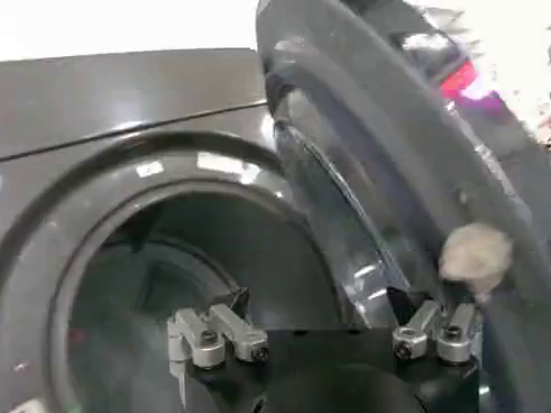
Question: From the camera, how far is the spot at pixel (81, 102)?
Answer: 55.7 centimetres.

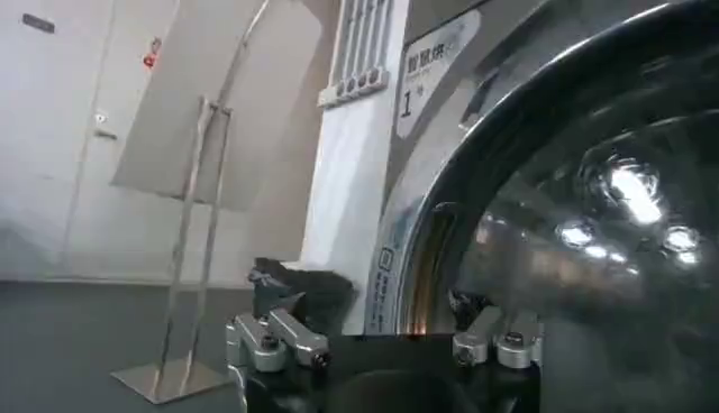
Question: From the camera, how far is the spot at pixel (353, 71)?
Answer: 164.2 centimetres.

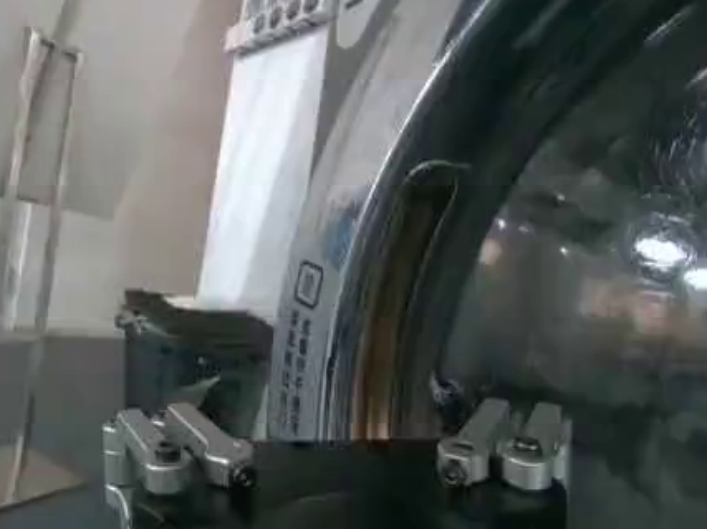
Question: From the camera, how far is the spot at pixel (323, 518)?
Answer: 12.6 centimetres.

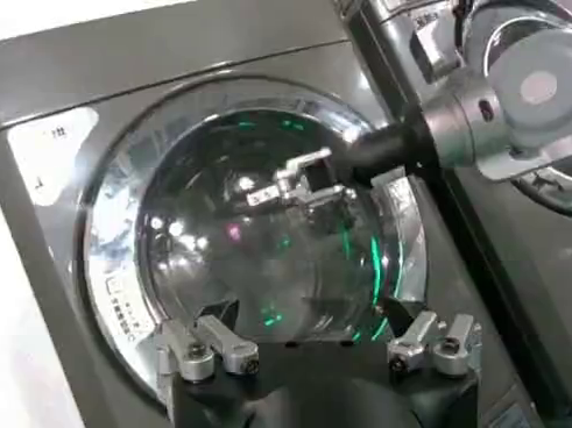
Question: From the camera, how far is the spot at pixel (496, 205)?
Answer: 72.9 centimetres.

